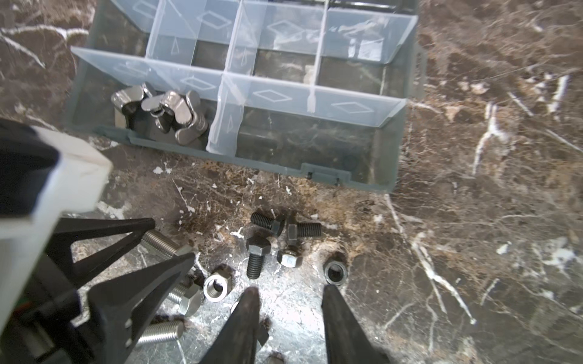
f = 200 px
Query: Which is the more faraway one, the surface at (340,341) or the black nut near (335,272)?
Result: The black nut near (335,272), it's more distant.
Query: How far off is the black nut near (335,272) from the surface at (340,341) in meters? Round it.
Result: About 0.14 metres.
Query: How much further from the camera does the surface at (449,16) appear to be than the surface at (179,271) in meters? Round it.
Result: 0.05 metres more distance.
